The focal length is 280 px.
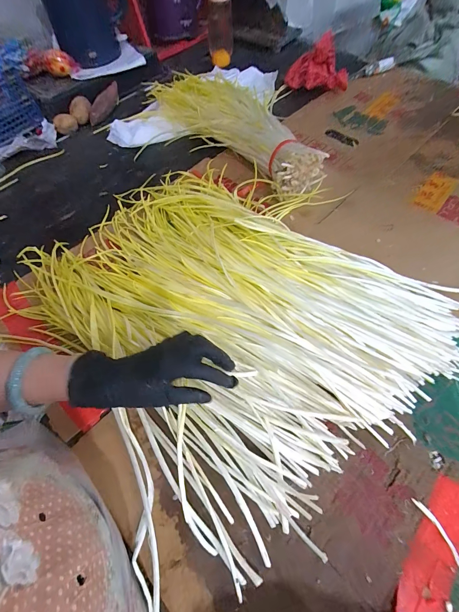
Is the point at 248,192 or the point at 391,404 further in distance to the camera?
the point at 248,192

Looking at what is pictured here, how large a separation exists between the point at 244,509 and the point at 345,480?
0.403ft

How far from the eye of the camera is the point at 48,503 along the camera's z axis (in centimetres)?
22.8

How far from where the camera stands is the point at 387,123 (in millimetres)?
624

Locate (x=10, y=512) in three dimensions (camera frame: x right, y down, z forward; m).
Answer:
(-0.145, 0.137, 0.184)

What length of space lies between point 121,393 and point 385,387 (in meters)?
0.32

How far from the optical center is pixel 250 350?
0.39 metres

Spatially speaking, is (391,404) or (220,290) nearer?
(391,404)

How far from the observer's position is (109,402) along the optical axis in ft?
0.97

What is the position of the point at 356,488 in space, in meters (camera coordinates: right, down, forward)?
(0.149, 0.213, 0.323)

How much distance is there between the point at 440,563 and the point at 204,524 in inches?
9.86

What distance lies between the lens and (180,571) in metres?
0.29

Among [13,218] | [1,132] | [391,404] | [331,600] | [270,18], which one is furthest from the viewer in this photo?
[270,18]

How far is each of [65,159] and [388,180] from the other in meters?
0.72

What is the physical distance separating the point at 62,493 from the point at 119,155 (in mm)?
669

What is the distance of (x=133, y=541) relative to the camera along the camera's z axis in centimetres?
29.5

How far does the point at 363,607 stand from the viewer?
0.899 ft

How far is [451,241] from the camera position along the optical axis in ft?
1.54

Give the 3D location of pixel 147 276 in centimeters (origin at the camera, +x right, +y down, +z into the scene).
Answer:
(-13.1, -4.7, 44.3)

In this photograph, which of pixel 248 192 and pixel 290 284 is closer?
pixel 290 284

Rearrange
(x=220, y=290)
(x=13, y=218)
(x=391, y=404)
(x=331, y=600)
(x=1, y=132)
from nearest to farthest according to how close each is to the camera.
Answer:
(x=331, y=600)
(x=391, y=404)
(x=220, y=290)
(x=13, y=218)
(x=1, y=132)

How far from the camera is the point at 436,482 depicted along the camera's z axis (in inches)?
12.66

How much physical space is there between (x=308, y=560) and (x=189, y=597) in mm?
128
